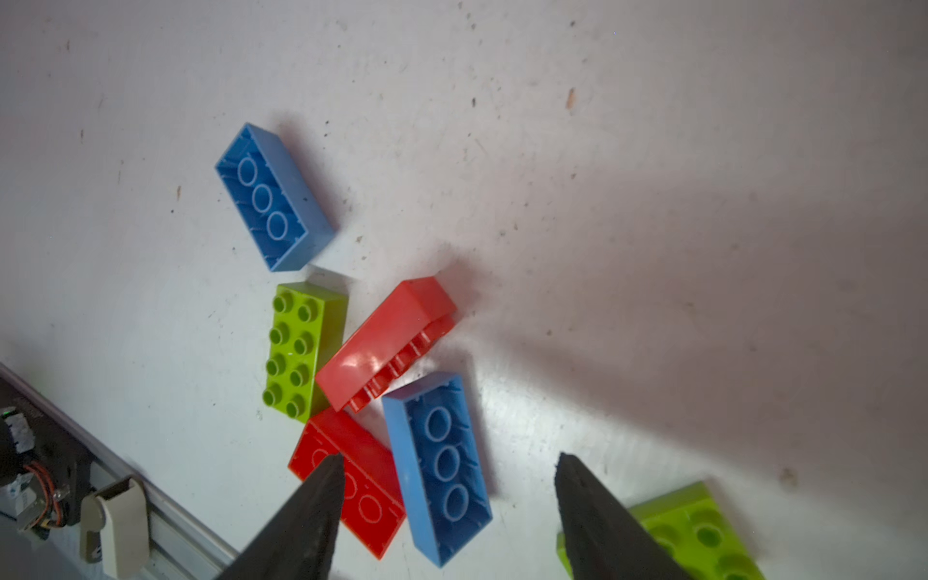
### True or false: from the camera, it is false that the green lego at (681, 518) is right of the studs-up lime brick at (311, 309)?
false

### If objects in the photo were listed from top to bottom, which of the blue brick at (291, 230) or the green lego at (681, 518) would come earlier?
the blue brick

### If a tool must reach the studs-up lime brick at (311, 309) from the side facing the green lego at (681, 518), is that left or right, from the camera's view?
right

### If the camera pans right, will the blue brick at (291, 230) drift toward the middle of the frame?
no

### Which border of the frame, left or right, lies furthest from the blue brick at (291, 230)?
right

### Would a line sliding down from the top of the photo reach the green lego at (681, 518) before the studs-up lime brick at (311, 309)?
no

